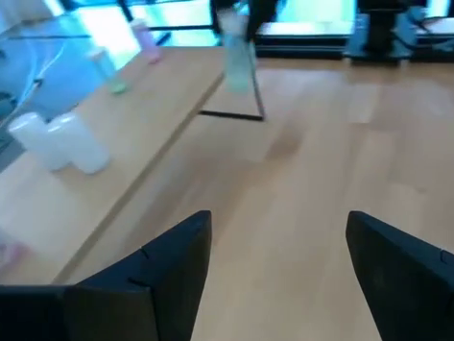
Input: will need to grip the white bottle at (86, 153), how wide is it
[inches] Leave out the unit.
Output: 1.3
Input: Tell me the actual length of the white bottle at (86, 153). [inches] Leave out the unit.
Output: 2.6
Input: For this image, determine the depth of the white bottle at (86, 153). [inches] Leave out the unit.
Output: 12.7
